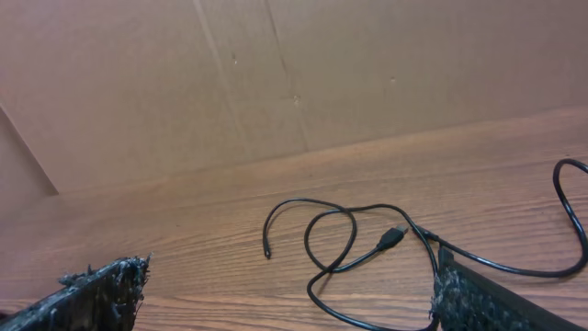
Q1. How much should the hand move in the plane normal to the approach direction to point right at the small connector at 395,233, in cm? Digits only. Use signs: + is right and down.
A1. [12.1, 14.9]

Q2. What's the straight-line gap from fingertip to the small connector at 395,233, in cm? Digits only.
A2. 28.7

